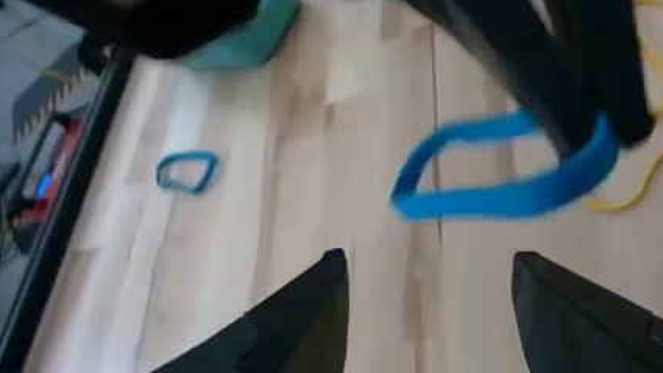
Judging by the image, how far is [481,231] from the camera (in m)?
0.257

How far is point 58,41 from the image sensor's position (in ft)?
11.468

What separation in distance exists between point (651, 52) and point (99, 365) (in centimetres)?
40.9

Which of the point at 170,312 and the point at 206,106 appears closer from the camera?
the point at 170,312

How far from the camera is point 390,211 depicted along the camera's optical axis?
296mm

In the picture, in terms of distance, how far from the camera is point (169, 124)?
484 millimetres

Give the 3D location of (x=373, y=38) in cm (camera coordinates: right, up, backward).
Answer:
(3.2, 11.2, -37.9)

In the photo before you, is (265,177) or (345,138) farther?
(265,177)

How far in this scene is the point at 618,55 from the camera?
0.245 feet

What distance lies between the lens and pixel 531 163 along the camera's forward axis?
258 millimetres

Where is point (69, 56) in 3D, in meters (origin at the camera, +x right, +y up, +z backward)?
(-1.590, 0.793, -3.260)

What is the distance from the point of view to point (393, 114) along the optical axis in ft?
1.084

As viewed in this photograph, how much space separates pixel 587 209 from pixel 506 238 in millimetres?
41

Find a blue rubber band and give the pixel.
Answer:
[509, 178]

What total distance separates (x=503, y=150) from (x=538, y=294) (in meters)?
0.198

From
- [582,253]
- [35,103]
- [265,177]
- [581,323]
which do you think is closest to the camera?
[581,323]

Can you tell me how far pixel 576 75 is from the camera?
78 millimetres

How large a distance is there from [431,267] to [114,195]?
32.6 centimetres
